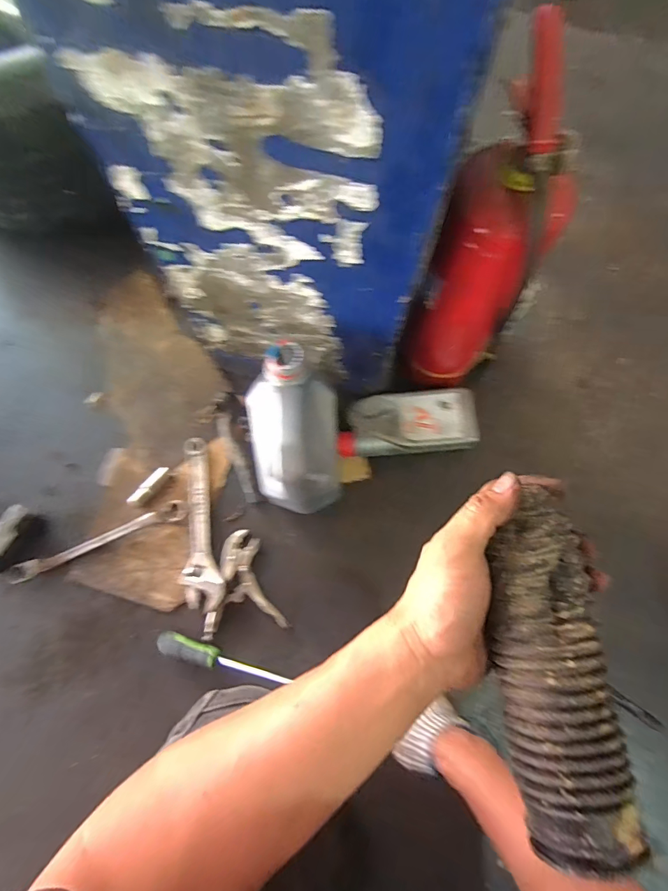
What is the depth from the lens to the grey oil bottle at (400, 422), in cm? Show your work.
Edge pixels: (337, 440), (479, 429)
Actual span across the line of sight ≈ 24.6 cm
Apparent span = √((479 - 337)² + (440 - 429)²) = 142 px
Focal length ≈ 430 px
Depth = focal length · actual span / apparent span = 430 · 24.6 / 142 = 74.5 cm
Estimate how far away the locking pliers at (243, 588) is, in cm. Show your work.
Edge pixels: (249, 530), (204, 639)
Actual span across the line of sight ≈ 19.6 cm
Apparent span = √((249 - 204)² + (639 - 530)²) = 118 px
Depth = focal length · actual span / apparent span = 430 · 19.6 / 118 = 71.4 cm
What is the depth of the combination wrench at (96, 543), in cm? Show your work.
Edge pixels: (7, 576), (187, 506)
Actual span across the line of sight ≈ 32.3 cm
Apparent span = √((187 - 7)² + (576 - 506)²) = 193 px
Depth = focal length · actual span / apparent span = 430 · 32.3 / 193 = 72.0 cm
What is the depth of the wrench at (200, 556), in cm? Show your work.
Edge pixels: (185, 441), (207, 613)
Actual span across the line of sight ≈ 29.2 cm
Apparent span = √((207 - 185)² + (613 - 441)²) = 173 px
Depth = focal length · actual span / apparent span = 430 · 29.2 / 173 = 72.6 cm
